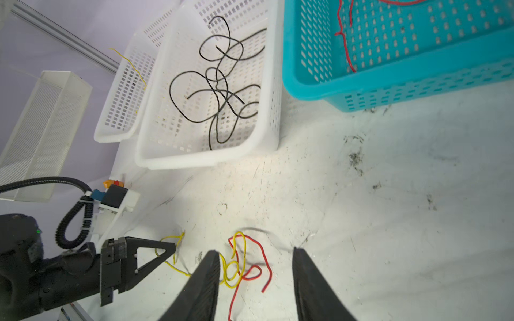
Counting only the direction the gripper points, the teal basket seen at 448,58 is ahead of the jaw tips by 2.3 inches.
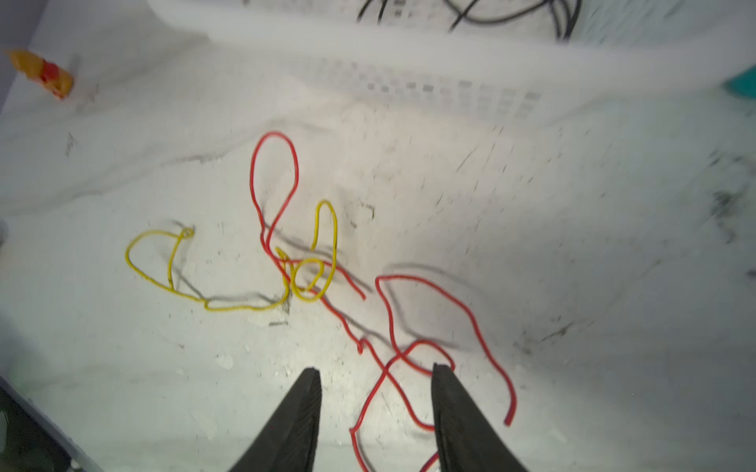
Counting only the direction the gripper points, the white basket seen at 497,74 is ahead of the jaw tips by 1.5 inches.
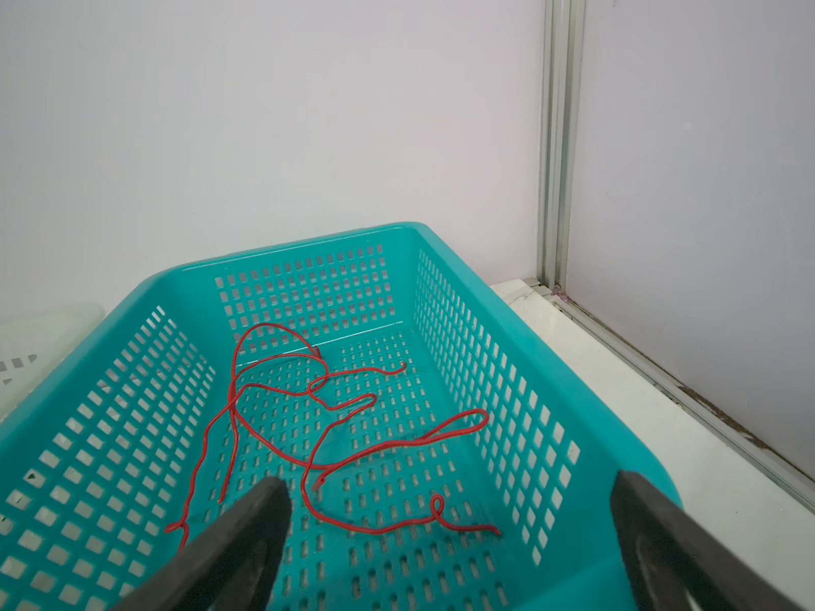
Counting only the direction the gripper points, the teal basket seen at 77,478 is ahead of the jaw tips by 2.2 inches.
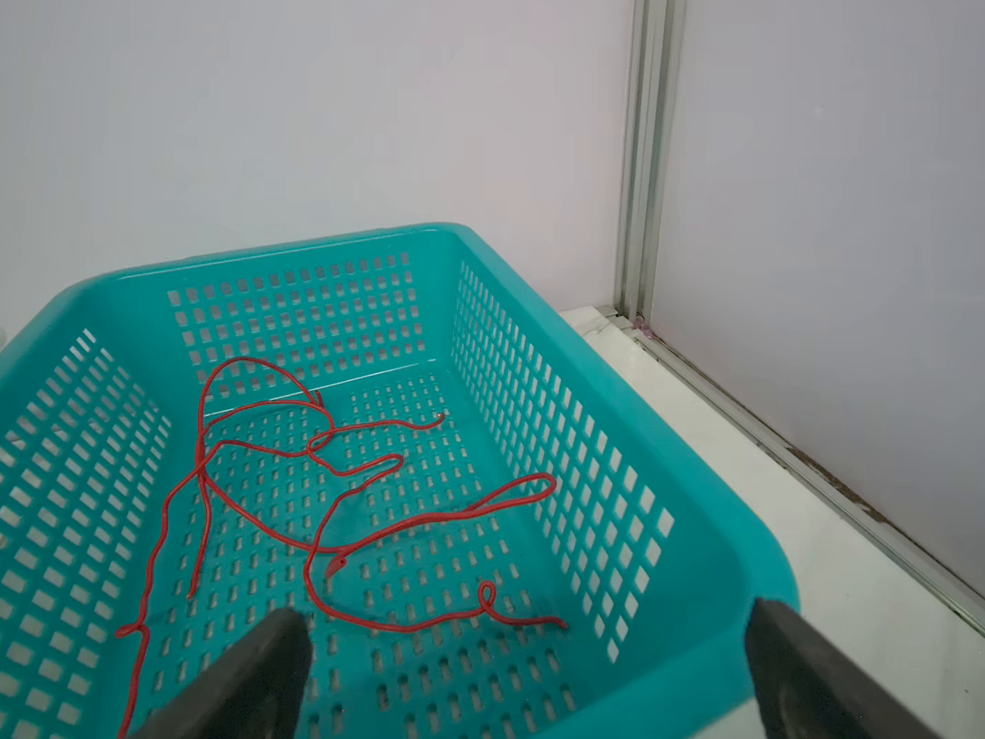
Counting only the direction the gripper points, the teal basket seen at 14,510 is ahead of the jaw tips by 3.2 inches.
